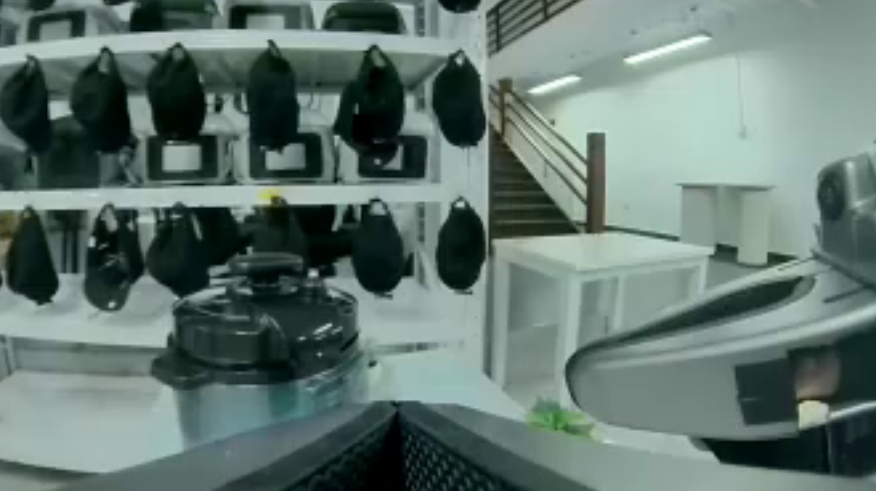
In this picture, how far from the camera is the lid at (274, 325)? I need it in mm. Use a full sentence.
The distance between the lens and the lid at (274, 325) is 416 millimeters.
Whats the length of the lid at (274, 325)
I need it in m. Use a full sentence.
Measured end to end, the lid at (274, 325) is approximately 0.217 meters.
